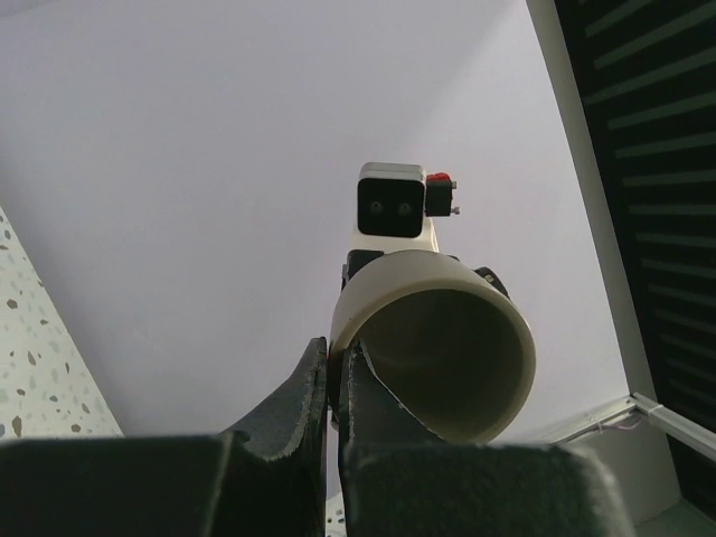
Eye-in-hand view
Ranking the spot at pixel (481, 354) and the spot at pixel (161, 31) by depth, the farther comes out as the spot at pixel (161, 31).
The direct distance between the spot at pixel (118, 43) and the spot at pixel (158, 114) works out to 12 cm.
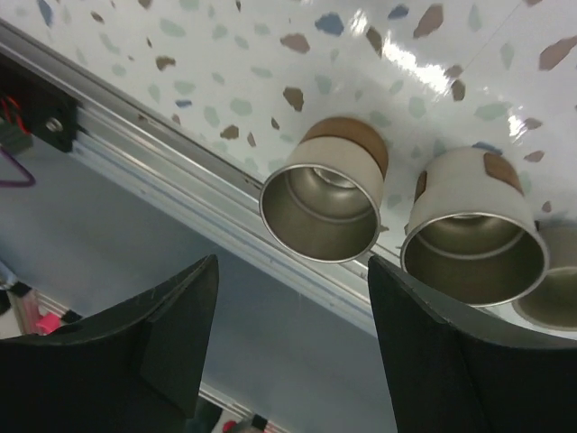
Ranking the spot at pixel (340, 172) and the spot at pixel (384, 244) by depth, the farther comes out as the spot at pixel (384, 244).
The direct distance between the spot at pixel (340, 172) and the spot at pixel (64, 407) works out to 16 cm.
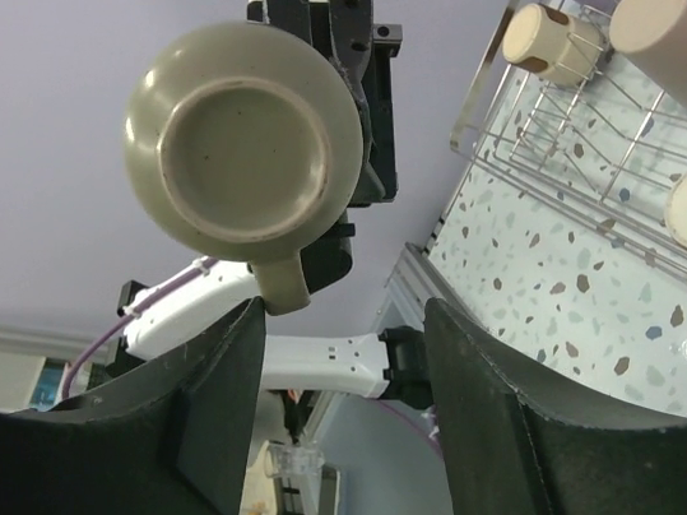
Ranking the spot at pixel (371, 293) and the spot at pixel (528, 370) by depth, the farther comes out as the spot at pixel (371, 293).
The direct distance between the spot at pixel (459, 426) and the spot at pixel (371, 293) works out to 83 cm.
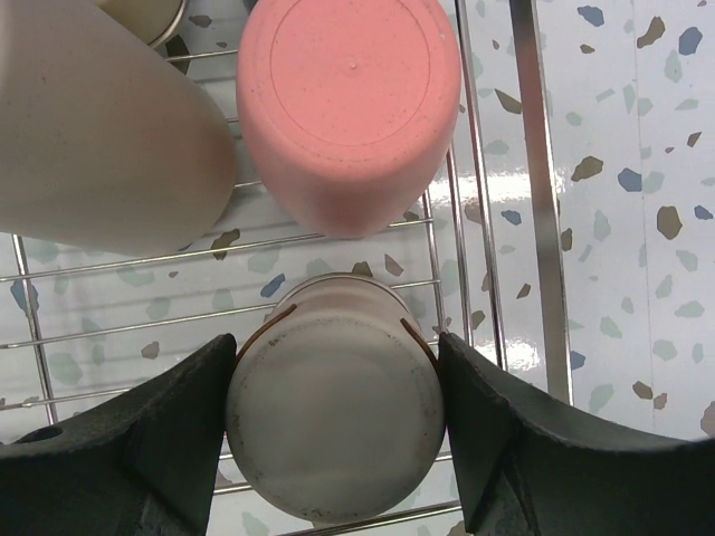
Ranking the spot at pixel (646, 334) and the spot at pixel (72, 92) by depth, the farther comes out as the spot at pixel (646, 334).
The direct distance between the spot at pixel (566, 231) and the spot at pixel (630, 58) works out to 10 cm.
